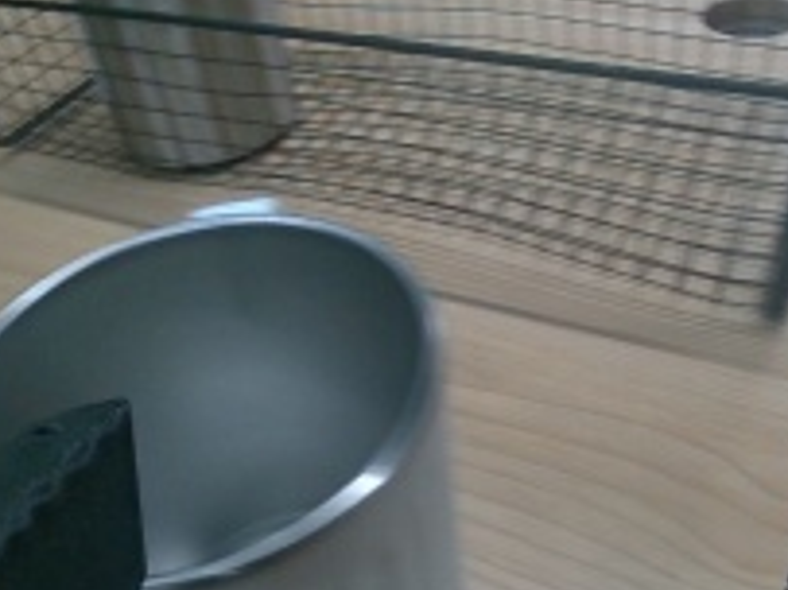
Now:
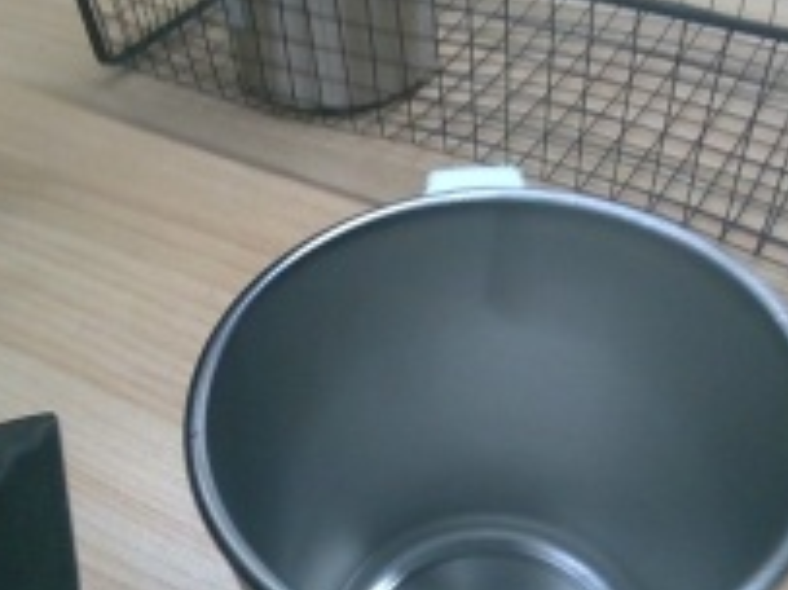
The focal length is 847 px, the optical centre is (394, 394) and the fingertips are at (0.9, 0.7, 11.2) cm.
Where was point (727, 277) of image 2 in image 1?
[388, 270]
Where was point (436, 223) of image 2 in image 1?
[173, 250]
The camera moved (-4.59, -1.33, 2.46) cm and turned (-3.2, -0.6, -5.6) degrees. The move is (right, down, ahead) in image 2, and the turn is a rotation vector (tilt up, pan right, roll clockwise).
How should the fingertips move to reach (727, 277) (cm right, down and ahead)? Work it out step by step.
Same point in image 1: (388, 270)
Lens distortion: small
Without the rotation = (388, 270) rotated by (3.2, 0.6, 5.6) degrees = (411, 222)
Parallax in x = 411 - 727 = -316 px
Pixels from centre = 411 - 394 = 17 px
Depth = (focal length · move right - pixels from centre · move ahead) / parallax = (847 · (-4.59) - 17 · 2.46) / (-316) = (-3887.73 - 41.82) / (-316) = -3929.55 / (-316) = 12.4 cm
Right of the camera = (x - centre x) · depth / focal length = (727 - 394) · 12.4 / 847 = 4.9 cm
Down from the camera = (y - centre y) · depth / focal length = (277 - 394) · 12.4 / 847 = -1.7 cm
From the fingertips = (right, down, depth) - fingertips = (4.9, -1.7, 12.4) - (0.9, 0.7, 11.2) = (4.0, -2.4, 1.2) cm
Between the fingers? no
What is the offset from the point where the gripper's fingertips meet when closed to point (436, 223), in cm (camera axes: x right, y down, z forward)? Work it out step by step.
Same point in image 1: (173, 250)
Lens distortion: small
Without the rotation = (173, 250) rotated by (3.2, 0.6, 5.6) degrees = (197, 181)
Parallax in x = 197 - 436 = -239 px
Pixels from centre = 197 - 394 = -197 px
Depth = (focal length · move right - pixels from centre · move ahead) / parallax = (847 · (-4.59) - (-197) · 2.46) / (-239) = (-3887.73 - (-484.62)) / (-239) = -3403.11 / (-239) = 14.2 cm
Right of the camera = (x - centre x) · depth / focal length = (436 - 394) · 14.2 / 847 = 0.7 cm
Down from the camera = (y - centre y) · depth / focal length = (223 - 394) · 14.2 / 847 = -2.9 cm
From the fingertips = (right, down, depth) - fingertips = (0.7, -2.9, 14.2) - (0.9, 0.7, 11.2) = (-0.2, -3.6, 3.0) cm
Between the fingers? no
